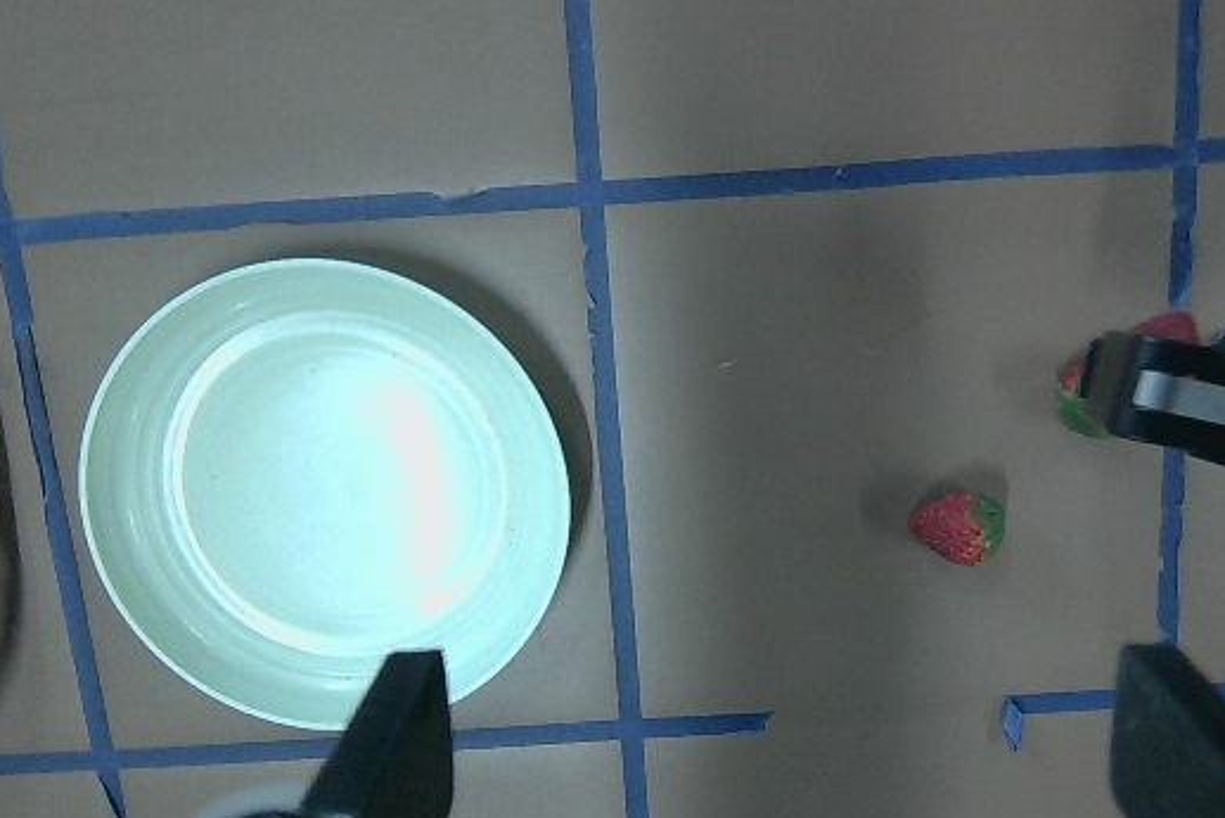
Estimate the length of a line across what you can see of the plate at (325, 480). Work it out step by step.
True span ≈ 19.7 cm
Opposite edges: (89, 547), (556, 432)
Span in the image = √((556 - 89)² + (547 - 432)²) = 481 px
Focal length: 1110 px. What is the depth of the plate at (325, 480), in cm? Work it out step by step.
Distance from the camera = focal length × true span / span in the image = 1110 × 19.7 / 481 = 45.5 cm
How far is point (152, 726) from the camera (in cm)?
49.8
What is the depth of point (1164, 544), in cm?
48.2
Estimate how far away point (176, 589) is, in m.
0.469
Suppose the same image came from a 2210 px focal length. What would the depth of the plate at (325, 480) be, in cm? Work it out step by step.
Distance from the camera = focal length × true span / span in the image = 2210 × 19.7 / 481 = 90.5 cm
